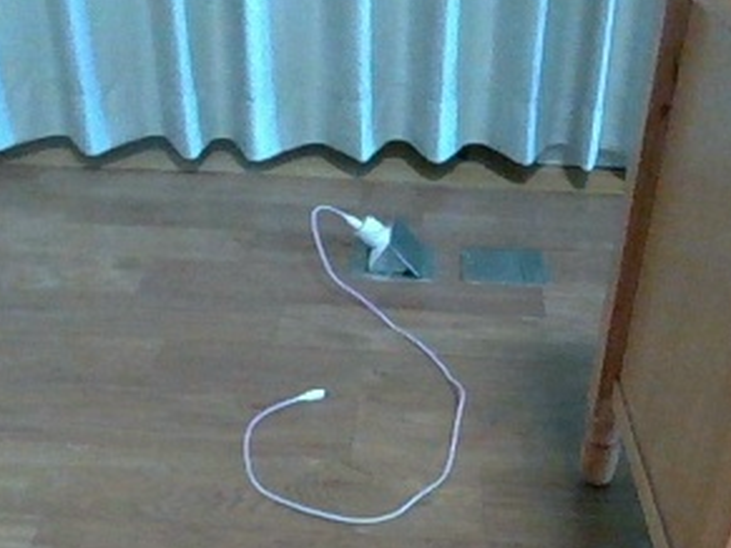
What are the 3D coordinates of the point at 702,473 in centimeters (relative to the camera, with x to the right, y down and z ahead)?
(21.3, 12.6, 61.9)

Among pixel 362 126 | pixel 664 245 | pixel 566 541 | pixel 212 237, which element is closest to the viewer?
pixel 664 245

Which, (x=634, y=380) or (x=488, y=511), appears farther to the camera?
(x=488, y=511)

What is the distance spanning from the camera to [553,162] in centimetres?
187.1

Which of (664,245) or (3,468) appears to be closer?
(664,245)

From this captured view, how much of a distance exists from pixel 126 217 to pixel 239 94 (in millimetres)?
311

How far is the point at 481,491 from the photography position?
0.99 metres

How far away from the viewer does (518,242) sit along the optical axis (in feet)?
5.17

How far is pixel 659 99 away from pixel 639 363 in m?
0.22

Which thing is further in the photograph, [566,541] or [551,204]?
[551,204]

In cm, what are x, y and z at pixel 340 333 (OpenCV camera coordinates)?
(-3.2, 7.8, 129.4)

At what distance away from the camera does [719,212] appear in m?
0.62

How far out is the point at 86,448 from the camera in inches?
41.41

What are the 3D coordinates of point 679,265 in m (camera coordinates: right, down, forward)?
(0.224, -0.005, 0.718)

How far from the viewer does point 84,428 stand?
3.562 ft

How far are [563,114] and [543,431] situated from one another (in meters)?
0.88

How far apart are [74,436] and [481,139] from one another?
1.04 m

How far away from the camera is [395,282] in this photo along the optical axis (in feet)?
4.69

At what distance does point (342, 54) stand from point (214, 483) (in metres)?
0.96

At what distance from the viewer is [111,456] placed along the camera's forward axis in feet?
3.41

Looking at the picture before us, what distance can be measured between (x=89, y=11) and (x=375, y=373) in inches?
34.67

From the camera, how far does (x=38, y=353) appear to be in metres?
1.23

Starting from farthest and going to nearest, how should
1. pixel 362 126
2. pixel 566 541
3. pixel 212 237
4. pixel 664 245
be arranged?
pixel 362 126, pixel 212 237, pixel 566 541, pixel 664 245
